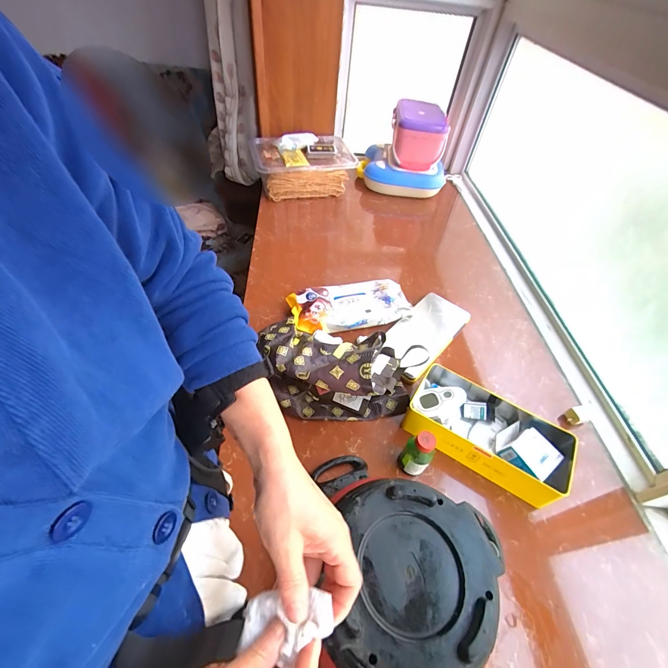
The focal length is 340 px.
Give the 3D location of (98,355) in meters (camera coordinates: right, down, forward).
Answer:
(-0.136, 0.012, 0.196)

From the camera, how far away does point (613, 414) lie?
2.197ft

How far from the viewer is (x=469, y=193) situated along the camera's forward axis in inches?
49.90

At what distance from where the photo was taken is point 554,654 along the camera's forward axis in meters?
0.448

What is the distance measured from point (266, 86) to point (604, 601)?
151.2 cm

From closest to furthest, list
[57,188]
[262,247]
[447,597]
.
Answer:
[57,188], [447,597], [262,247]

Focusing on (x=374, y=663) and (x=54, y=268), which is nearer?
(x=54, y=268)

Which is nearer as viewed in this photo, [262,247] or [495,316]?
[495,316]

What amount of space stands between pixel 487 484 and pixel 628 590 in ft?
0.733

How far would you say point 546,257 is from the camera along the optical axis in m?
1.525

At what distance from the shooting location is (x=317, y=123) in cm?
124.6

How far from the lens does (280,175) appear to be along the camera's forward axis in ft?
3.616

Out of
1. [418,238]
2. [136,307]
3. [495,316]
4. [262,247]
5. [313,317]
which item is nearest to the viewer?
[136,307]

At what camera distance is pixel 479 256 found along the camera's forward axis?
1019 mm

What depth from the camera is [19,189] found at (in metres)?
0.165

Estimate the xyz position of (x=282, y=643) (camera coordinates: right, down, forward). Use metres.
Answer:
(-0.040, 0.242, 0.266)

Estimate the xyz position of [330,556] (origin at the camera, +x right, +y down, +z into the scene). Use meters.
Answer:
(-0.003, 0.184, 0.282)

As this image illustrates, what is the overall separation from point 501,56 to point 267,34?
754mm

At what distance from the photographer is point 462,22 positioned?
1113mm

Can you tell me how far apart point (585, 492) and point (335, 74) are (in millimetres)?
1324

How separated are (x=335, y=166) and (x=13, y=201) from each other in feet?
3.540

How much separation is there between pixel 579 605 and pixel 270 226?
1.099 meters

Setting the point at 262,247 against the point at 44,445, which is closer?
the point at 44,445
